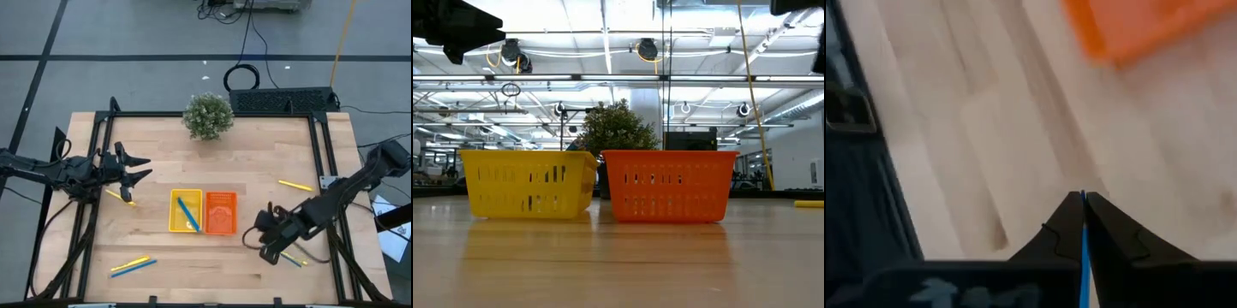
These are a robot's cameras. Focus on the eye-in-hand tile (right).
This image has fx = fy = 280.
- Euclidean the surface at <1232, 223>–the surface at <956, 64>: 9.8 in
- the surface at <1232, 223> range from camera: 6.7 in
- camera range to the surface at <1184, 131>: 7.1 in
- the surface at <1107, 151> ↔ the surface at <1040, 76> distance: 3.1 in
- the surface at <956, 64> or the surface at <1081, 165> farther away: the surface at <956, 64>
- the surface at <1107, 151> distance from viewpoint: 7.9 in
